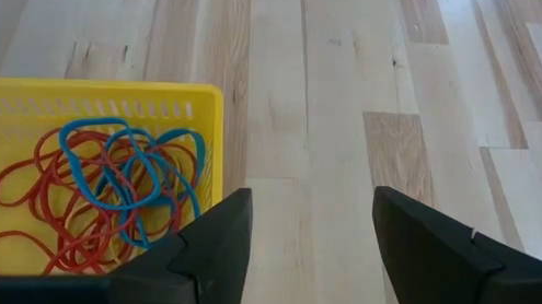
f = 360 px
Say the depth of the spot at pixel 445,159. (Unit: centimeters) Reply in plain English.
From the viewpoint of this photo, the spot at pixel 445,159 is 25.8 cm away.

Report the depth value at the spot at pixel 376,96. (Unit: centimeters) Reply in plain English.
The distance from the camera to the spot at pixel 376,96 is 27.5 cm.

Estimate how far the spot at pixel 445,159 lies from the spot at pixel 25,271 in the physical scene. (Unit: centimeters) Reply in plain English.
The spot at pixel 445,159 lies at a distance from the spot at pixel 25,271 of about 27.8 cm.

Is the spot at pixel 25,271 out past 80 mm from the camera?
yep

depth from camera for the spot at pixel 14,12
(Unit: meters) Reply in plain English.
The spot at pixel 14,12 is at a depth of 0.276 m.

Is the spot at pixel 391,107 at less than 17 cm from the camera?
nope

